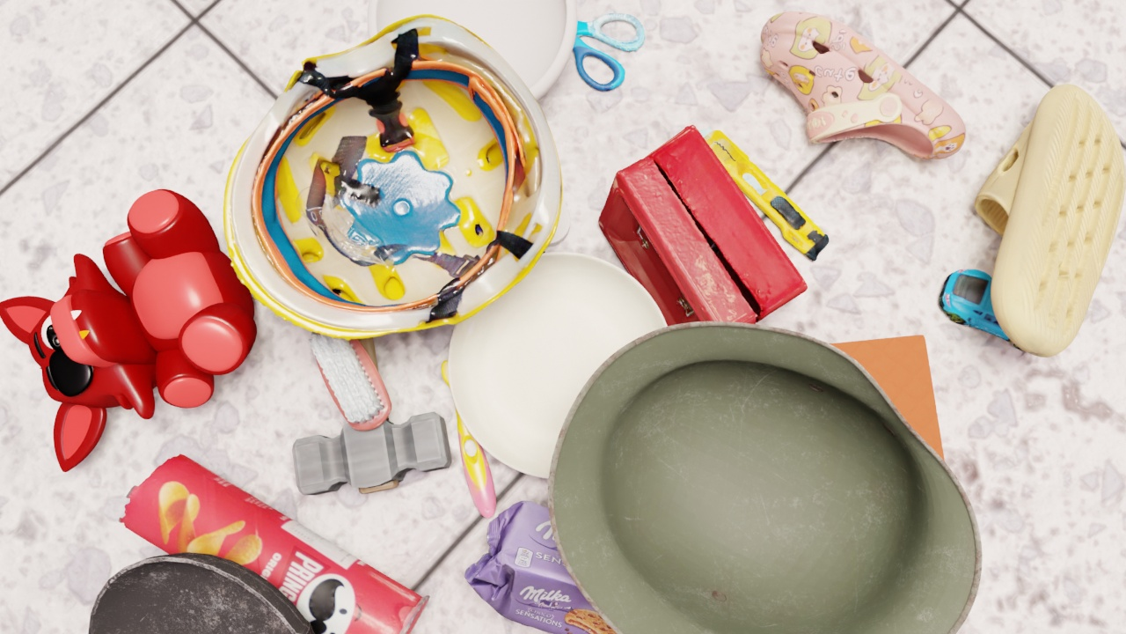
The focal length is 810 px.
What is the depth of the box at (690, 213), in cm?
64.5
